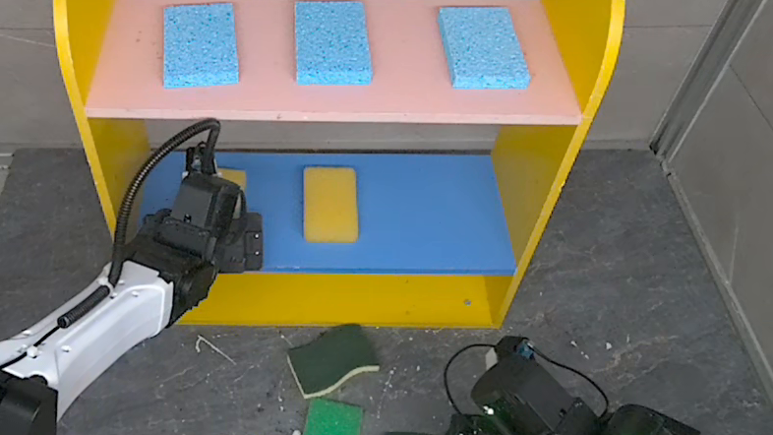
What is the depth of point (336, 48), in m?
0.73
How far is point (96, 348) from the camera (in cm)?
55.2
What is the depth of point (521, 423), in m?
0.61
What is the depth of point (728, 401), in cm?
94.1
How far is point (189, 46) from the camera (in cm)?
74.0
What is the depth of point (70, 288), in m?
1.06
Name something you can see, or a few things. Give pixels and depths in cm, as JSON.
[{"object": "yellow rectangular sponge", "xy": [330, 199], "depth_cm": 94.9}, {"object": "blue lower shelf board", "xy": [417, 213], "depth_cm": 94.7}, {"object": "yellow shelf unit", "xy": [401, 165], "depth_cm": 99.0}]
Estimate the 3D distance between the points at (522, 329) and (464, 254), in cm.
17.4
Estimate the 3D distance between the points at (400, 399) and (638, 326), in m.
0.37
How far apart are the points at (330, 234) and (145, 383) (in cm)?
31.9
